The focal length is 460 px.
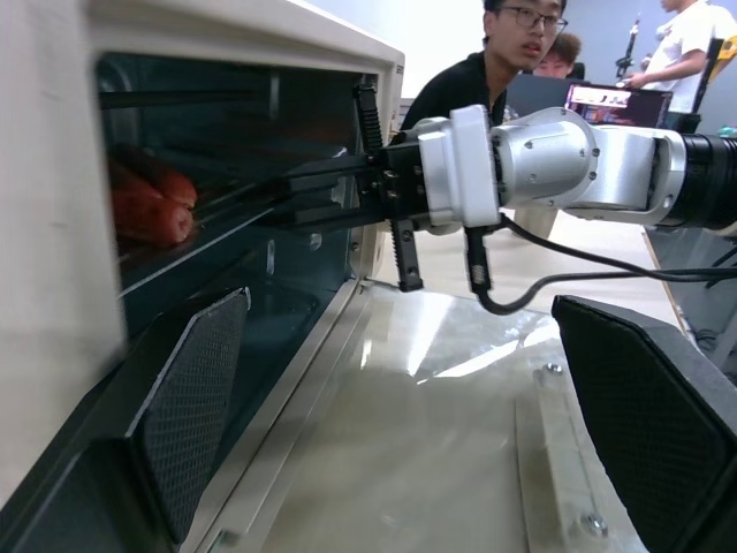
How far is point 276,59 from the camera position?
0.520 feet

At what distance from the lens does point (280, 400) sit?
24.6cm

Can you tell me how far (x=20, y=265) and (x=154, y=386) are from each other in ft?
0.122

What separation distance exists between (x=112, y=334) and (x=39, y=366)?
0.041 feet

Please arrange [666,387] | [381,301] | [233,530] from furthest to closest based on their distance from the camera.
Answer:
[381,301] > [233,530] > [666,387]

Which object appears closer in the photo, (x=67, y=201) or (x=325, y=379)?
(x=67, y=201)

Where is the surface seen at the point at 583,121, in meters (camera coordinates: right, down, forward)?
(0.117, -0.085, 0.245)

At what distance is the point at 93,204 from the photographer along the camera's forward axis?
8.5cm

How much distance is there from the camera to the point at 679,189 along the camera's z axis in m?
0.256

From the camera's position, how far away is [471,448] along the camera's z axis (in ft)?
0.838

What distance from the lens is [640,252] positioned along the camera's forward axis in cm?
55.0

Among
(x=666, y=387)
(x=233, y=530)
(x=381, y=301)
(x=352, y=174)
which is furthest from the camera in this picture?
(x=381, y=301)

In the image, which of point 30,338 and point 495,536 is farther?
point 495,536

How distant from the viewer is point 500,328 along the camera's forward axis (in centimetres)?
36.5

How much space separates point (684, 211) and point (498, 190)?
0.127 meters

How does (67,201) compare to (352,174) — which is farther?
(352,174)

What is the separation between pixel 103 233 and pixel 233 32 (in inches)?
2.86

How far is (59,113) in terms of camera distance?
7.8 centimetres

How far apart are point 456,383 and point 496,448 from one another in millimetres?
56

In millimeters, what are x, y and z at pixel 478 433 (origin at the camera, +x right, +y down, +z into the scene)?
(65, 91, 266)

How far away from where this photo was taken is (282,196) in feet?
0.808

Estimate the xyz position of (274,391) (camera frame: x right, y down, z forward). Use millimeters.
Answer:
(-51, 62, 250)
